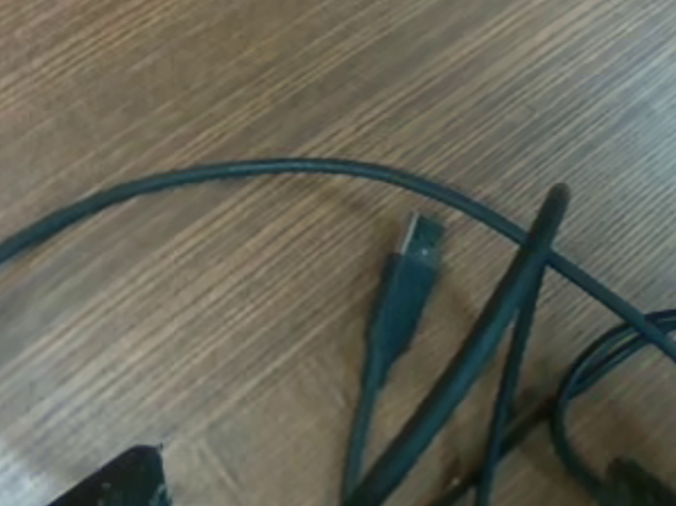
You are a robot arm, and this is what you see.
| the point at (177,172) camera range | 21 cm |
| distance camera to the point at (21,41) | 21 cm |
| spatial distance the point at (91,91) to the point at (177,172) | 3 cm |
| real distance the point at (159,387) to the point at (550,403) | 11 cm |
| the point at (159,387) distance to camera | 20 cm |
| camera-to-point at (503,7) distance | 23 cm |
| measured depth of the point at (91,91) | 21 cm |
